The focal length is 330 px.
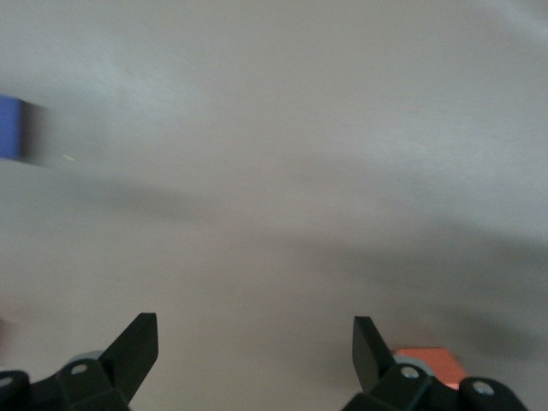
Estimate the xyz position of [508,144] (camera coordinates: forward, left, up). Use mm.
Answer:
(349, -245, 69)

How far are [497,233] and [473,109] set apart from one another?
142mm

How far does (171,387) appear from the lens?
15.83 inches

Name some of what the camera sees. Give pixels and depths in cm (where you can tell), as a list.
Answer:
- orange block (429, 360)
- purple block (9, 128): 31.9 cm

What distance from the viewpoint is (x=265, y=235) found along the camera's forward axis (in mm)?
363

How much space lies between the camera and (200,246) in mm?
363

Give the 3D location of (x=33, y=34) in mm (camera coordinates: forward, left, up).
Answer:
(310, 229, 164)

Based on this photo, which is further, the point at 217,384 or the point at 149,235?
the point at 217,384

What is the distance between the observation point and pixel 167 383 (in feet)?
1.315

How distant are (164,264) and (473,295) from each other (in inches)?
14.10

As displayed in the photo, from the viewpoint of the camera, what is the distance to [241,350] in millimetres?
394

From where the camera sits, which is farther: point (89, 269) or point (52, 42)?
point (89, 269)

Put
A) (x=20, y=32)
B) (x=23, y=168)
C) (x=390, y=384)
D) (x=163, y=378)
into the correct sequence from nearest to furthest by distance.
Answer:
(x=390, y=384), (x=20, y=32), (x=23, y=168), (x=163, y=378)

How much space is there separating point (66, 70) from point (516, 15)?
1.442 feet

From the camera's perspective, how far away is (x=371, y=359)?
0.121 meters

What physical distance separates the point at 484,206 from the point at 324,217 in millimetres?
177

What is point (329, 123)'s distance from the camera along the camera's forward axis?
1.109ft

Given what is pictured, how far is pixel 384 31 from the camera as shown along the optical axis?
12.58 inches
